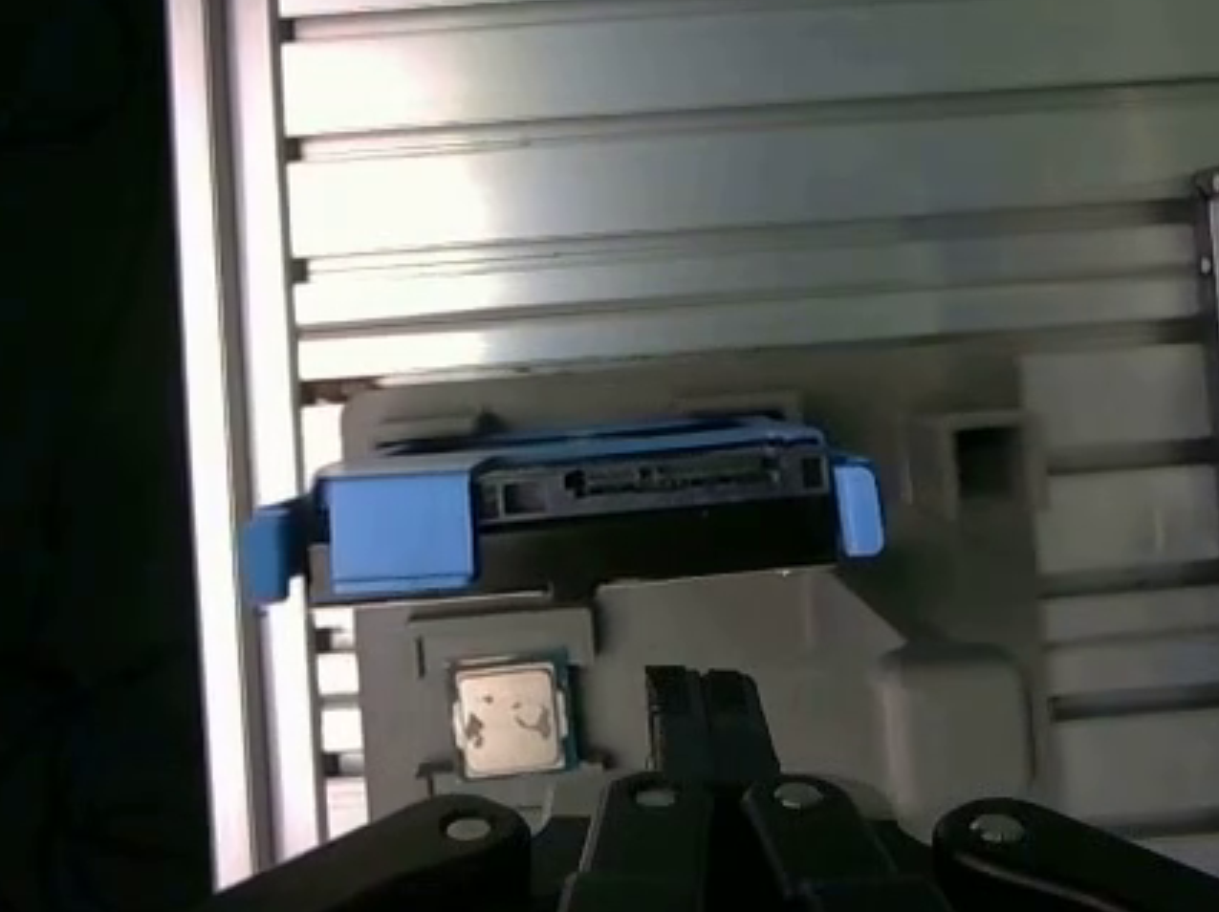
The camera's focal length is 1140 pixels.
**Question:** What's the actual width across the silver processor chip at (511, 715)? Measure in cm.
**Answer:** 3.8 cm

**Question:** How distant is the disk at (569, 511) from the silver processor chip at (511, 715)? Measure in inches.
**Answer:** 6.3 in

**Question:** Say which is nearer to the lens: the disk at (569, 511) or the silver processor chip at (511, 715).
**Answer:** the disk

